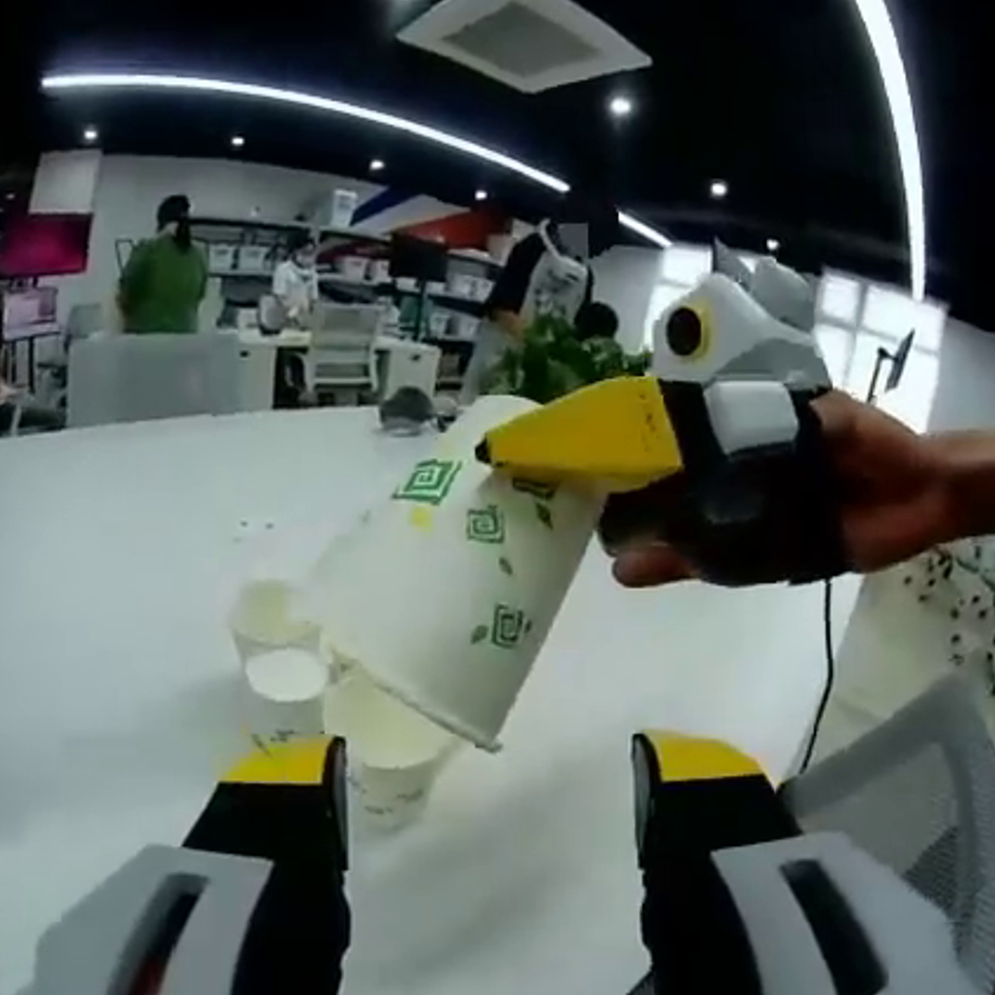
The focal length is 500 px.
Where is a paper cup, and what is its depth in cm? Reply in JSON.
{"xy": [441, 591], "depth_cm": 10.9}
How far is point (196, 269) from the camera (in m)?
1.927
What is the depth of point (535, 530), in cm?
12.0
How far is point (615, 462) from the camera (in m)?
0.118
